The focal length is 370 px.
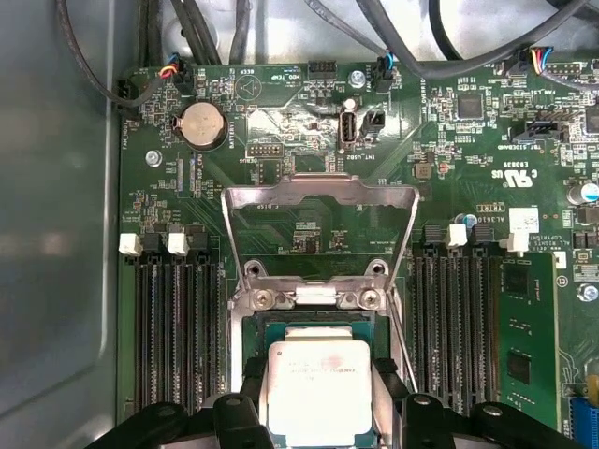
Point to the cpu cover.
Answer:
[318, 192]

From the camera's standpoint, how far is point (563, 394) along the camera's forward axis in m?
0.16

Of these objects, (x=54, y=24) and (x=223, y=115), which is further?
(x=223, y=115)

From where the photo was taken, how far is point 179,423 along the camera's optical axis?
9.9 centimetres

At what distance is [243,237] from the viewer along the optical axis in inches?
6.65

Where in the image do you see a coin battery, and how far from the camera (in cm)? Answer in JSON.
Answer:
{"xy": [203, 124], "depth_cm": 16.6}

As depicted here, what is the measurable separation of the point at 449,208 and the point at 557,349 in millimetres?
68

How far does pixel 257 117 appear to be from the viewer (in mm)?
171

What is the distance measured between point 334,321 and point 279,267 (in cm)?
3.4

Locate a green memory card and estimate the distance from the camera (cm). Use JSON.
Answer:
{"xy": [524, 347], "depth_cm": 14.2}

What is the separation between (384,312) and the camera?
0.16m

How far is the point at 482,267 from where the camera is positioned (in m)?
0.16

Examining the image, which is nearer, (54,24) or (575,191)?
(54,24)

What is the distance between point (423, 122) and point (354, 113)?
0.04 m

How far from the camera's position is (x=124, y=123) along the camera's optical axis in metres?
0.17

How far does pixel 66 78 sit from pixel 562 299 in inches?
8.84

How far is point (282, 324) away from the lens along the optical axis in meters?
0.16

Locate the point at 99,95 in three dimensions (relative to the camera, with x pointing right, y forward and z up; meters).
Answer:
(-0.086, 0.160, 0.058)

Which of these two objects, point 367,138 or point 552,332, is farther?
point 367,138

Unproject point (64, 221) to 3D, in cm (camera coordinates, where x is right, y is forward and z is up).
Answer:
(-8.6, 13.6, 0.3)
